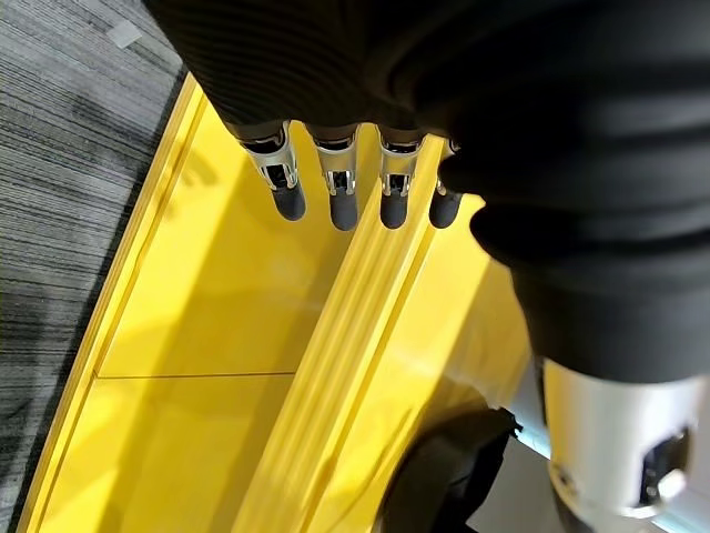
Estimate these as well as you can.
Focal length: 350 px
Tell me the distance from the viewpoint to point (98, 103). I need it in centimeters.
43.9
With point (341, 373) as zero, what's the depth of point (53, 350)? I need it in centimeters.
28.9
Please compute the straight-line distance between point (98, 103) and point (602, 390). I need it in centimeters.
58.9
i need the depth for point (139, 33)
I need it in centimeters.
44.9
